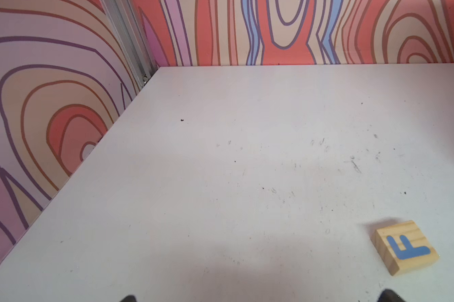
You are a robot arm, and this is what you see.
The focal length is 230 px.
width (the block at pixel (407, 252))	0.03m
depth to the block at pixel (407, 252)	0.16m
